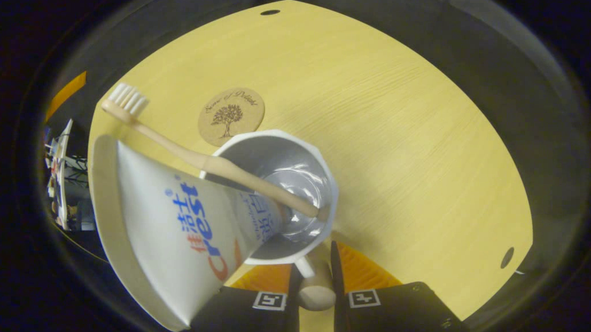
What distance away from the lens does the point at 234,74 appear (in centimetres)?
25.7

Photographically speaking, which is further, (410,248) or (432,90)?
(432,90)

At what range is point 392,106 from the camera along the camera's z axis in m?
0.21

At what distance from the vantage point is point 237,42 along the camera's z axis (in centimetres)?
29.2

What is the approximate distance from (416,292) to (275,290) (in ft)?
0.24

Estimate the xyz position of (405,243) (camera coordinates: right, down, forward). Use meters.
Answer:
(0.121, 0.101, 0.163)

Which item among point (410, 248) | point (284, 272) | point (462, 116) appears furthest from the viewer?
point (462, 116)

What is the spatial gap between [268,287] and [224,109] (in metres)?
0.24

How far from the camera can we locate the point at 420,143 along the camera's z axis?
196mm

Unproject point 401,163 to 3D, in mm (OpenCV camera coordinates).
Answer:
(124, -4, 192)

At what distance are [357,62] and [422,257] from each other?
333mm

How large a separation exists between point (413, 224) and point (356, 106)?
7.10 inches

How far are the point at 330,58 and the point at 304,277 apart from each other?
321 mm

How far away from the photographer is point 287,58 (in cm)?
25.6

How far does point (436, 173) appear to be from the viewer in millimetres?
182

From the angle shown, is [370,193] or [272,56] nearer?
[370,193]

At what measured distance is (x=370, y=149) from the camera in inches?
7.88

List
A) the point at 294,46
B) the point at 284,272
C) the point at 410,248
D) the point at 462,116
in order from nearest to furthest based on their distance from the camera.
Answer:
1. the point at 284,272
2. the point at 410,248
3. the point at 462,116
4. the point at 294,46

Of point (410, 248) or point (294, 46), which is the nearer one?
point (410, 248)

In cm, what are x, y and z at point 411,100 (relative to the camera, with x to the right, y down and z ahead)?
(16.7, -11.1, 21.6)

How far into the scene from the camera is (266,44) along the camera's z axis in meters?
0.28

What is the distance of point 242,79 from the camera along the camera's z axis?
25.0cm

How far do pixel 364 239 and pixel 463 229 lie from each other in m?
0.15
